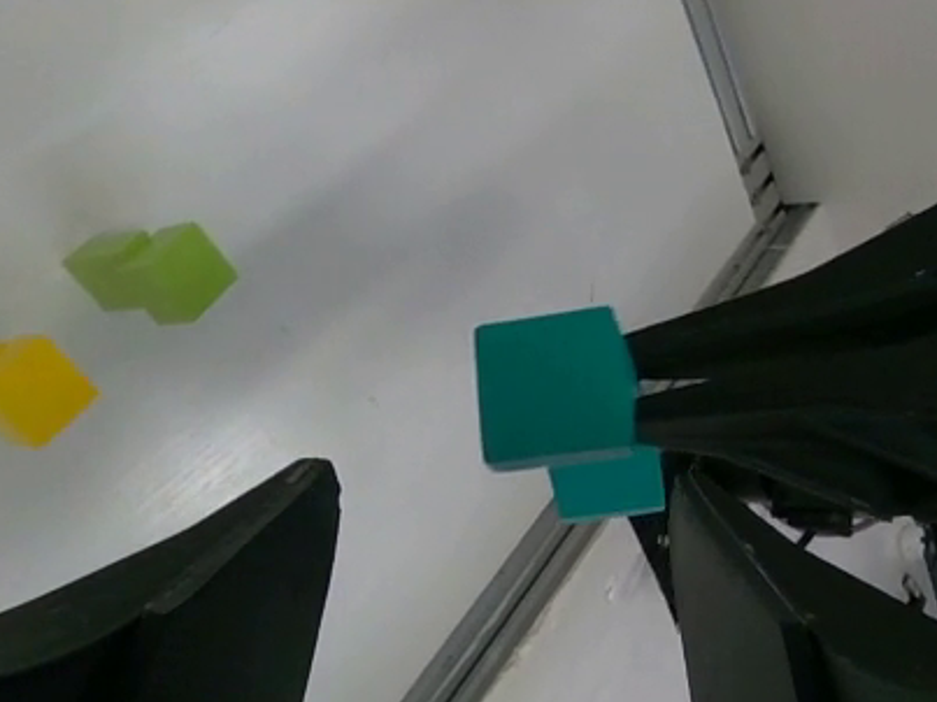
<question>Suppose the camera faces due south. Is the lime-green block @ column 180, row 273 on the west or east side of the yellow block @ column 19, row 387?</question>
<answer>West.</answer>
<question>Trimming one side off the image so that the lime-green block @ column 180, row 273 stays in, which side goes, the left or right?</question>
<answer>Right.</answer>
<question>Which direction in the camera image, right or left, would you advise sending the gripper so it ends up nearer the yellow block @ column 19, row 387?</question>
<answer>Left.</answer>
